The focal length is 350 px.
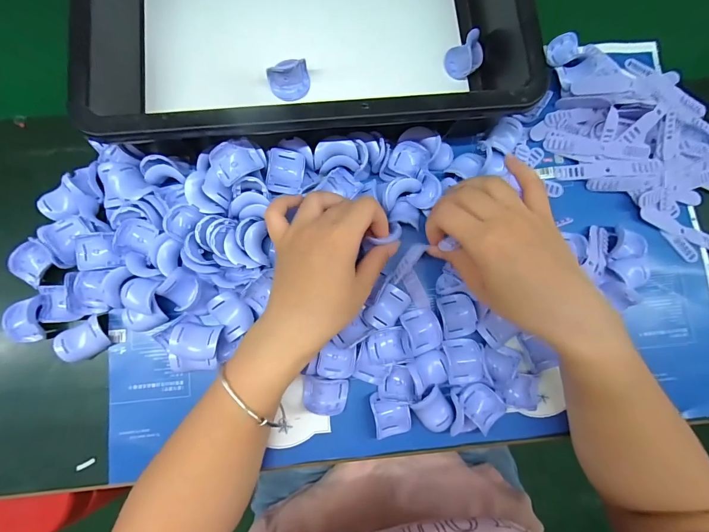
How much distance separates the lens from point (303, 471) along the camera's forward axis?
15.92 inches

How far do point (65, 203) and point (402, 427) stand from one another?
0.35 m

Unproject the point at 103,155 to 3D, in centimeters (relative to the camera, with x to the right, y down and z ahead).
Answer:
(-21.9, -9.7, 30.9)

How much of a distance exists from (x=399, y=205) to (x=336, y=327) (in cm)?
13.1

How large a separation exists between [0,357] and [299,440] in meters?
0.27

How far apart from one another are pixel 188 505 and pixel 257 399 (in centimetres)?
8.6

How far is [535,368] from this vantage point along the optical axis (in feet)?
1.01

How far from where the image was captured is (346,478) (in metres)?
0.36

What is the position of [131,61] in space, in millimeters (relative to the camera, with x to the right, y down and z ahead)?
(-199, -182, 315)

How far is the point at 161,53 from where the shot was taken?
338mm

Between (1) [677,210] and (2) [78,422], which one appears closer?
(2) [78,422]

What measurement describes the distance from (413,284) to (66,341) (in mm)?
296

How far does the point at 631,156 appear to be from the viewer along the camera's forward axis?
0.33 meters

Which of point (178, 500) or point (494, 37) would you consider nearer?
point (178, 500)

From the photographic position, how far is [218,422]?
0.24m

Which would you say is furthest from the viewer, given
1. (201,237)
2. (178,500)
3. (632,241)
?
(632,241)

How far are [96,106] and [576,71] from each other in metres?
0.41

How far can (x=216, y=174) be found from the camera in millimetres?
295

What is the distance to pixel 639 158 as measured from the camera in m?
0.33

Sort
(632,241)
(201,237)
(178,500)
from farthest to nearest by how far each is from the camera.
(632,241) → (201,237) → (178,500)

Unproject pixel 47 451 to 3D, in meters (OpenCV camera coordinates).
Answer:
(-0.255, 0.154, 0.293)

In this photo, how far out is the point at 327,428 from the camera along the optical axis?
307 mm

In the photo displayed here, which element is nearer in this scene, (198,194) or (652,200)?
(198,194)
